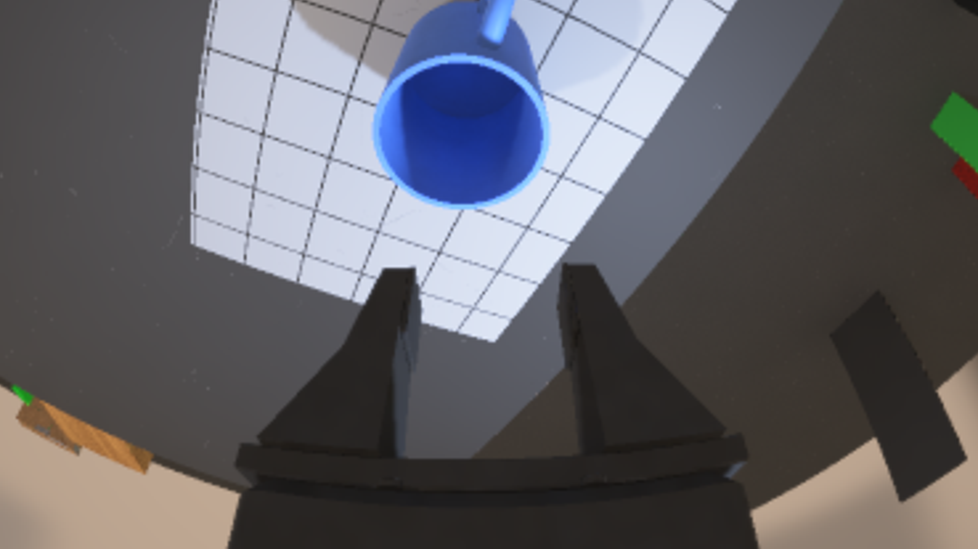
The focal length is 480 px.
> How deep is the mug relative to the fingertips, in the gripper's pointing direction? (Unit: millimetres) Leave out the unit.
173
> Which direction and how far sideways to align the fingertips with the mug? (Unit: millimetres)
13 left
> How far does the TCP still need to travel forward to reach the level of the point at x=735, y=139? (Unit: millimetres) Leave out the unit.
176
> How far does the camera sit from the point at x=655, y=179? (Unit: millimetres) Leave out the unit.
311
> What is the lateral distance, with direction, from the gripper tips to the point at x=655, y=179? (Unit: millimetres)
119 right
